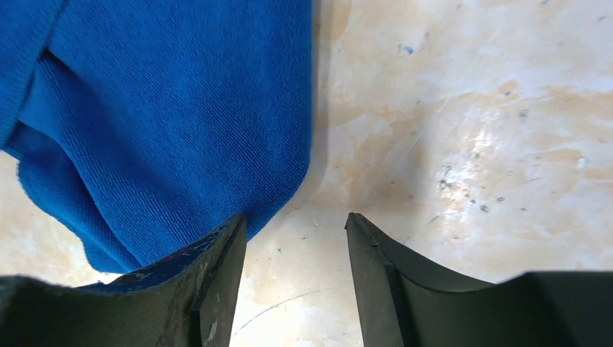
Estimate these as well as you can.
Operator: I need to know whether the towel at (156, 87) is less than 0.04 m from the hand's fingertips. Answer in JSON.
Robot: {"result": false}
